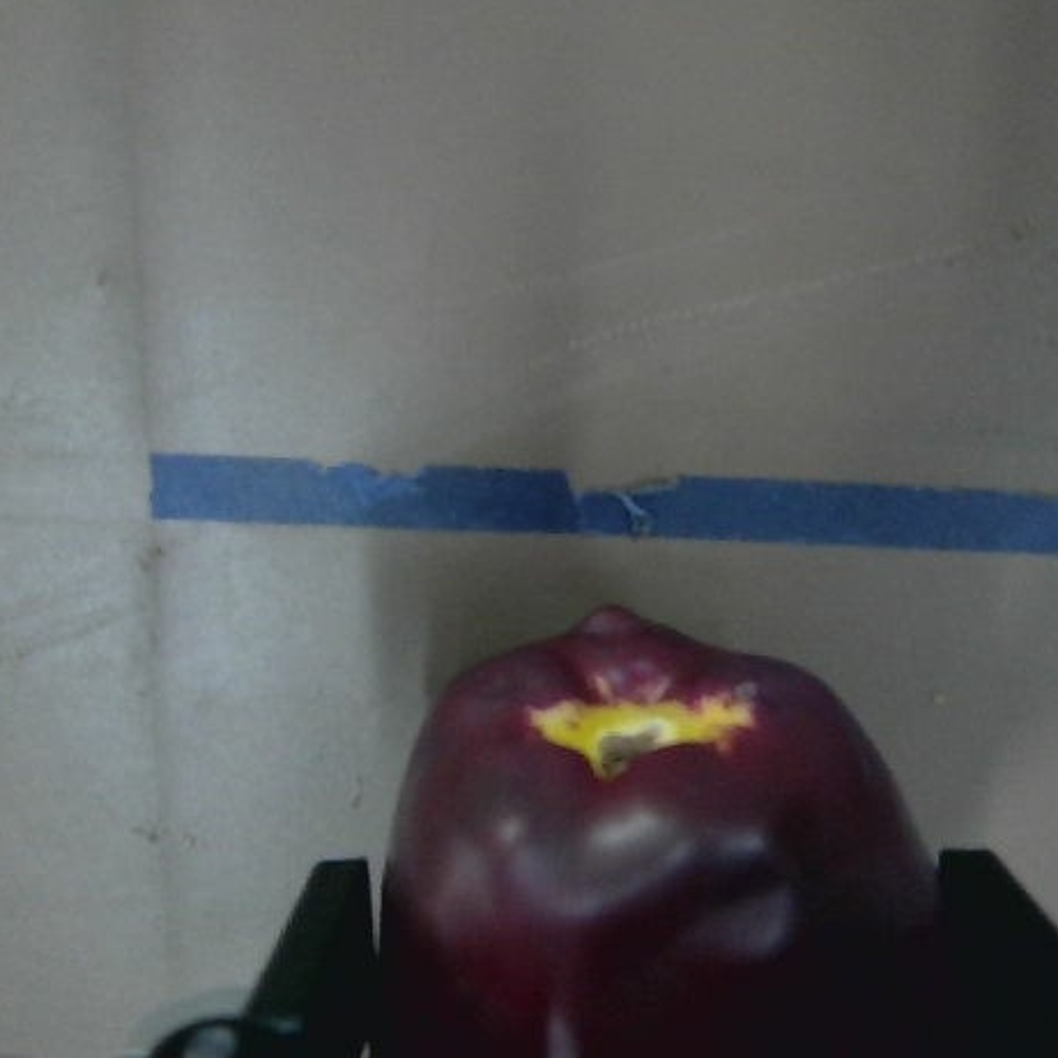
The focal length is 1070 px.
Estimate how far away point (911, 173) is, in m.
0.14
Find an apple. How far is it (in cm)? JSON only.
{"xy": [654, 856], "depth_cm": 12.8}
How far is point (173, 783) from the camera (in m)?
0.17
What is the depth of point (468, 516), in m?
0.16
